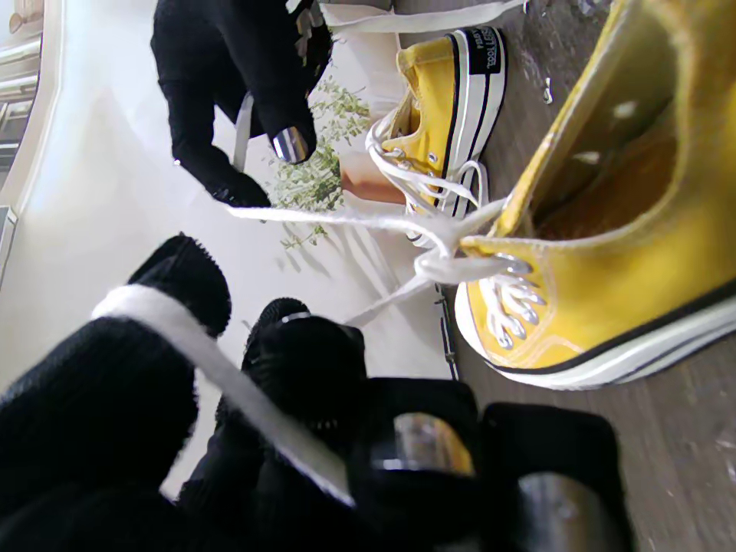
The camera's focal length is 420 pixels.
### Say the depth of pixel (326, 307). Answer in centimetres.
48.4

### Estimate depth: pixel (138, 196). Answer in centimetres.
49.0

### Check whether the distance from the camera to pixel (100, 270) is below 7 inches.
no

